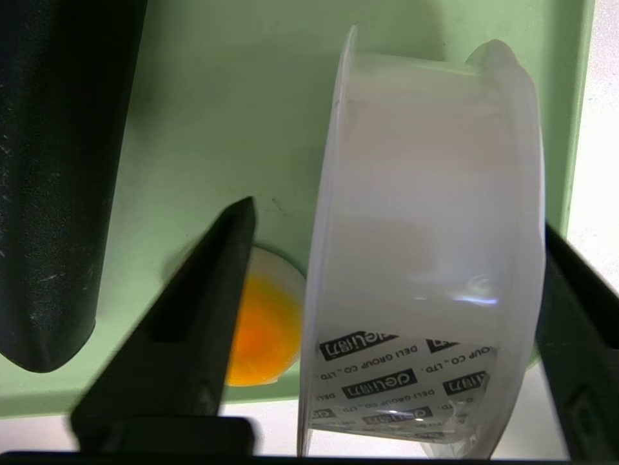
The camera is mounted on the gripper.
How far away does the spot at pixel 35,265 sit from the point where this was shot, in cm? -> 15.2 cm
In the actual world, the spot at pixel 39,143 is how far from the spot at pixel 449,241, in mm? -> 117 mm
